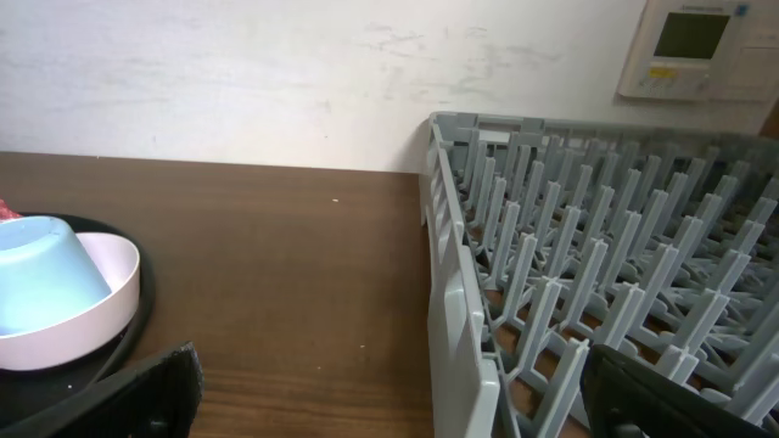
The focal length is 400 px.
> Pulling the light-blue cup toward the side edge of the photo it's farthest from: left or right?
right
> If the gripper closed right now aiming at the light-blue cup, on which side of the gripper, from the camera's view, would the light-blue cup be left behind, left or right?
left
